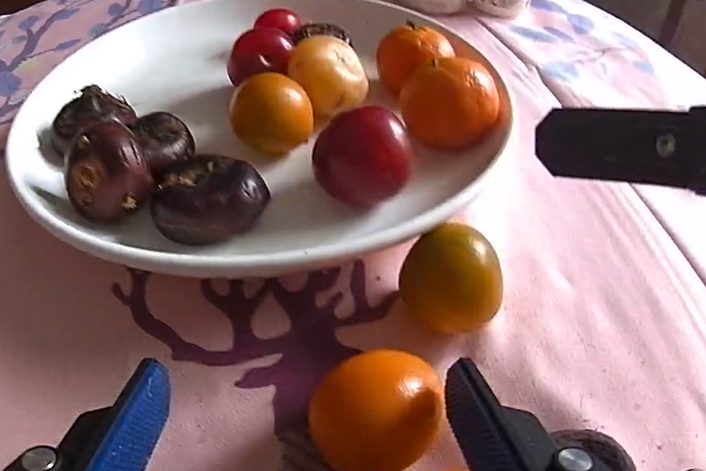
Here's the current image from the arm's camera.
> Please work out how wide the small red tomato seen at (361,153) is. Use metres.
0.038 meters
